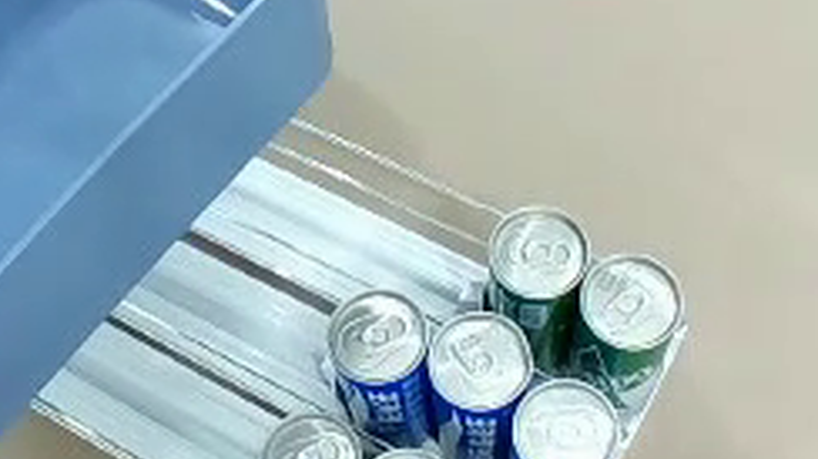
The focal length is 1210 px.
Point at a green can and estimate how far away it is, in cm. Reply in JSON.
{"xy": [628, 296], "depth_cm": 58.3}
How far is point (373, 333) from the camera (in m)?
0.602
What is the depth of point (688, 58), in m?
0.783
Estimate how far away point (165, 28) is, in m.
0.566
